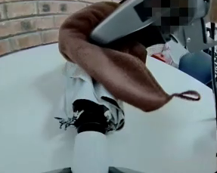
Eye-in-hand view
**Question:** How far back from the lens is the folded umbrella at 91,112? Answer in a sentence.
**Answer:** Its depth is about 0.105 m.

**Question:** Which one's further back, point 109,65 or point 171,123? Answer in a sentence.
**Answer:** Point 171,123 is farther.

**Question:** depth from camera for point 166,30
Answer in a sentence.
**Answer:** It's roughly 0.160 m from the lens.

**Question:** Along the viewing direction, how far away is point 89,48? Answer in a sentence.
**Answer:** It's roughly 0.127 m from the lens.

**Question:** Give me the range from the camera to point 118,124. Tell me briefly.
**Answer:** Approximately 0.114 m.

